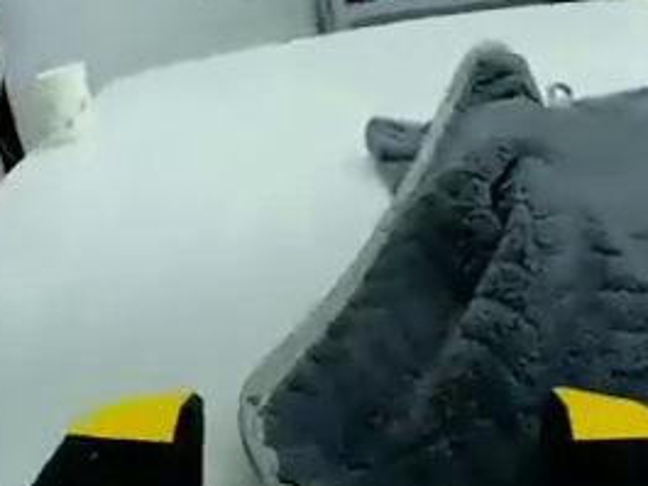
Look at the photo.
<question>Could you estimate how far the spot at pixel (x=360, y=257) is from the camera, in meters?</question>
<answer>0.228 m.</answer>
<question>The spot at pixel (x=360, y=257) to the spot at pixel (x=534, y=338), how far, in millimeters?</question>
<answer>94 mm.</answer>
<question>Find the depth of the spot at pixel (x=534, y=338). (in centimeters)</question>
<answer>15.1 cm.</answer>
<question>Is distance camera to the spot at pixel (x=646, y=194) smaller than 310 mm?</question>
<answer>Yes.</answer>
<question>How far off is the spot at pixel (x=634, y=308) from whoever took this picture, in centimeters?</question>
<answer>15.1 cm.</answer>
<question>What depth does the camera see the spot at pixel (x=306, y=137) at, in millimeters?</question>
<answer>409 mm.</answer>
